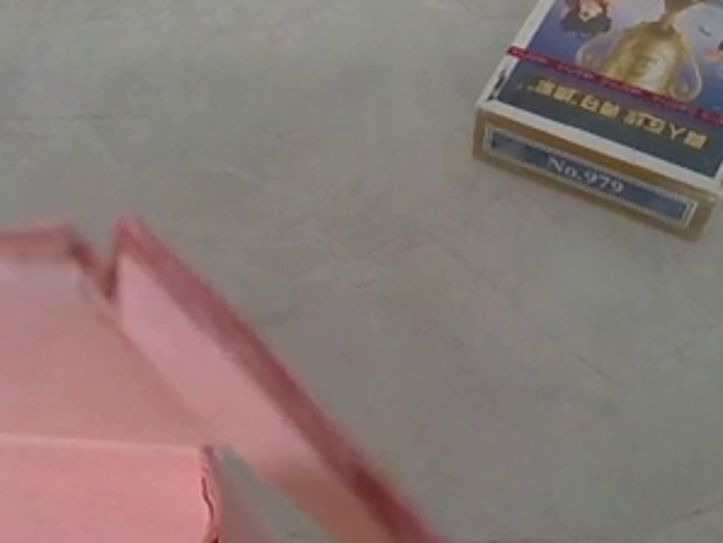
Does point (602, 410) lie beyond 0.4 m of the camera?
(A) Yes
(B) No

(B) No

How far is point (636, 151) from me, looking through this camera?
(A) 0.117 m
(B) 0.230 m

(B) 0.230 m

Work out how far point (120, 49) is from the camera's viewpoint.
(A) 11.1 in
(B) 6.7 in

(A) 11.1 in

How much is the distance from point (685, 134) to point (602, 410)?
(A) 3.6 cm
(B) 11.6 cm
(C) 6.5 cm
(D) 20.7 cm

(C) 6.5 cm

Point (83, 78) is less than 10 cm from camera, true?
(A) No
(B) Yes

(A) No

